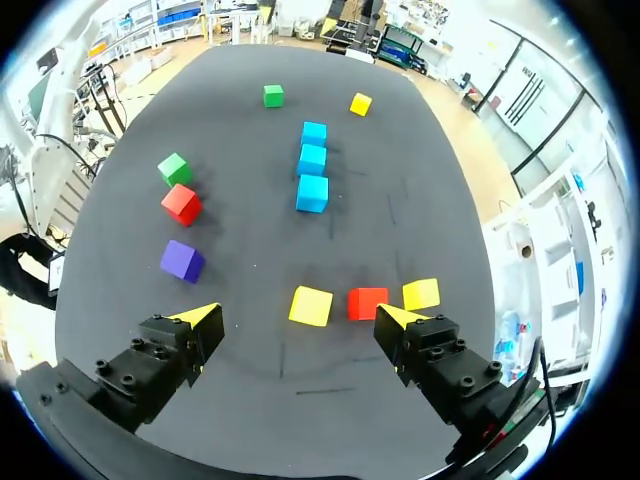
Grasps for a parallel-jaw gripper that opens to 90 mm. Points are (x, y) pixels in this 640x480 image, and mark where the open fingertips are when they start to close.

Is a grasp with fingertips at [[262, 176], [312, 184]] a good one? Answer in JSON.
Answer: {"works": false, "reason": "finger_hits_object"}

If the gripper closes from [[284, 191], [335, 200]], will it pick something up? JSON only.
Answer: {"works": true}

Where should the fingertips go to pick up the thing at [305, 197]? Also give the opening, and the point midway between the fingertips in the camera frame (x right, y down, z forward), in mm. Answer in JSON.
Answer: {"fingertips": [[286, 195], [331, 201]], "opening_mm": 53, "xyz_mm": [5, -39, 240]}

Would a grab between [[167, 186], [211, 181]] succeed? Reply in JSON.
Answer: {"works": false, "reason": "misses"}

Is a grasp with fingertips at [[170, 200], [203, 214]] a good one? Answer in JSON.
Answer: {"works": true}

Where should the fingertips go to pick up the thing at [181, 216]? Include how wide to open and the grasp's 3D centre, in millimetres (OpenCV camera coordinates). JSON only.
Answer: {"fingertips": [[162, 211], [209, 206]], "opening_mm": 60, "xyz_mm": [-136, -27, 210]}

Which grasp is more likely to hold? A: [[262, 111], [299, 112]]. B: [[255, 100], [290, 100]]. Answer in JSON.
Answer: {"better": "B", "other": "misses"}

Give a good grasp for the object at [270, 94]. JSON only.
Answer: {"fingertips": [[257, 101], [286, 99]]}

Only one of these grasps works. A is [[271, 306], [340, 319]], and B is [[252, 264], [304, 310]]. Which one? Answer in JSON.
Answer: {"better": "A", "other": "finger_hits_object"}

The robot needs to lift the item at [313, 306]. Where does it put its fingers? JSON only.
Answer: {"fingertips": [[281, 301], [333, 313]]}

